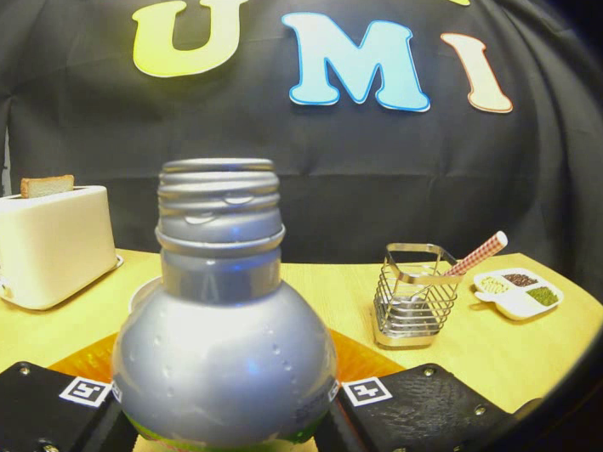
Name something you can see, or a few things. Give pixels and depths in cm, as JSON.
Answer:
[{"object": "silver bottle", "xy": [222, 320], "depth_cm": 6.4}]

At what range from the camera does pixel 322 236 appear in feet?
1.91

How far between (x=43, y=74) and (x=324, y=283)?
1013 millimetres

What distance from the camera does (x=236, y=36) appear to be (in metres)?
0.49

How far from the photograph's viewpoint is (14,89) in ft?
1.42

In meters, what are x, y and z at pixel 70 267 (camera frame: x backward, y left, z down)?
(-0.274, 0.301, 0.070)

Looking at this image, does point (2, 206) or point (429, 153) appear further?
point (429, 153)

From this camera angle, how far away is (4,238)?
183 mm

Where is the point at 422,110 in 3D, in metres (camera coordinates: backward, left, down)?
(-0.545, -0.295, -0.286)

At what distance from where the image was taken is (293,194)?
564mm

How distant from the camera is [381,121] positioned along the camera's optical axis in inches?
21.53

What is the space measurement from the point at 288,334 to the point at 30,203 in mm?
341

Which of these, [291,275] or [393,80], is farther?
[393,80]

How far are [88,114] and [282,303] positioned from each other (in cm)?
75.8

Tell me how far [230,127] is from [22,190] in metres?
0.42

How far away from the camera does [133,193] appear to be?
1.800 ft

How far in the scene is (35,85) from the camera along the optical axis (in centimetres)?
44.7

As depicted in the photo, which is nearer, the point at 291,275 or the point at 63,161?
the point at 291,275
